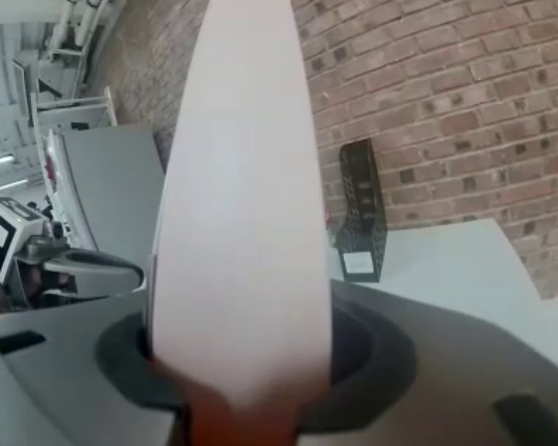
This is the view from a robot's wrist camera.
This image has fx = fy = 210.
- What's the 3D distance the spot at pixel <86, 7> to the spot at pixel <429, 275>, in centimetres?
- ~222.3 centimetres
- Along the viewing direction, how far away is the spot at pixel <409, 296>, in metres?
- Close to 0.426 metres.
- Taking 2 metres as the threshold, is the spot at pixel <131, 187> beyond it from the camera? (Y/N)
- N
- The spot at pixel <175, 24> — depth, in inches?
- About 27.3 inches from the camera.
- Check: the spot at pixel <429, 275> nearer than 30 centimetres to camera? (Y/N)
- N
